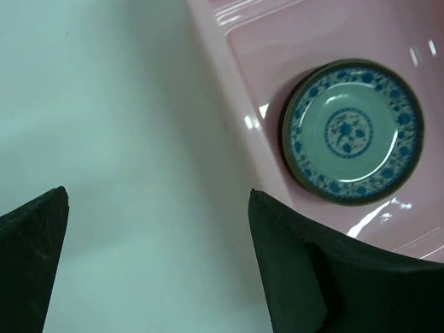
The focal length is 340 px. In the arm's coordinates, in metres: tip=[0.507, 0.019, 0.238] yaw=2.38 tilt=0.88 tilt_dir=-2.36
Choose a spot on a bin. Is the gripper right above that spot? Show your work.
Bin: pixel (240, 44)
Going straight down, the gripper lands at: (162, 174)
Error right in the image ≈ 0.088 m
Error up in the image ≈ 0.141 m
Image right, in the arm's axes = (cos(yaw), sin(yaw)) = (cos(2.38), sin(2.38)) = (-0.724, 0.690)
Image up, in the arm's axes = (-sin(yaw), cos(yaw)) = (-0.690, -0.724)
Move = error right × image right + error up × image up = 0.088 × (-0.724, 0.690) + 0.141 × (-0.690, -0.724) = (-0.161, -0.041) m
New position = tip + move = (0.507, 0.019) + (-0.161, -0.041) = (0.346, -0.022) m
Distance to move = √((-0.161)² + (-0.041)²) = 0.166 m
Lined up (within 0.02 m)? 0.166 ≥ 0.02, so no
